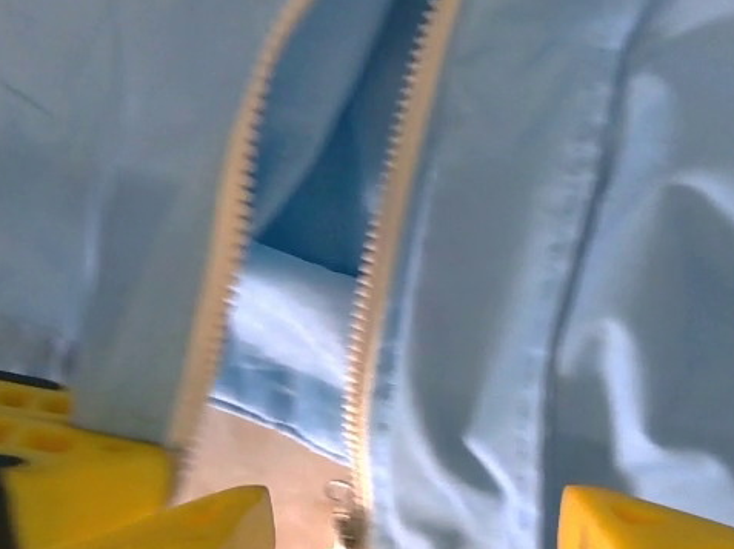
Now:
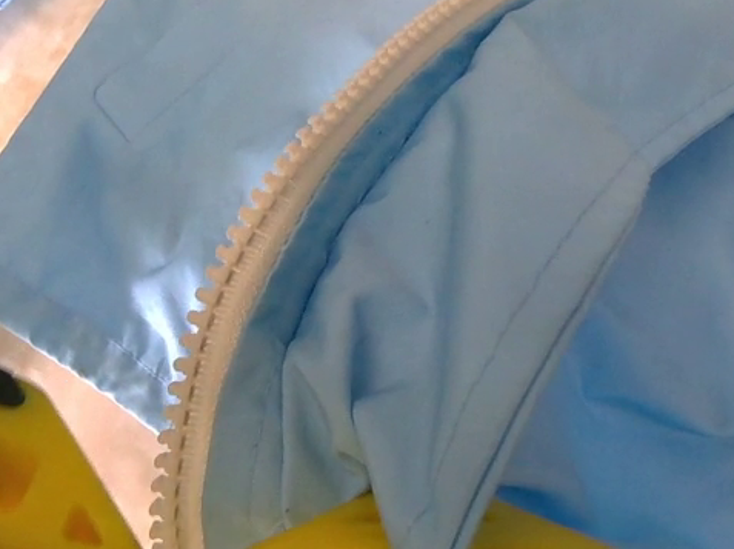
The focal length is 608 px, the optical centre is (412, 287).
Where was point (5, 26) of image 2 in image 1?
out of view
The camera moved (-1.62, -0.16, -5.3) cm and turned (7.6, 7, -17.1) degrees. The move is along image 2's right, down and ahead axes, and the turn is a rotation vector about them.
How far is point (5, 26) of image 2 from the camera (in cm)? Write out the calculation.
Match in image 1: out of view, so can't triangulate
Estimated depth ≈ 39.7 cm
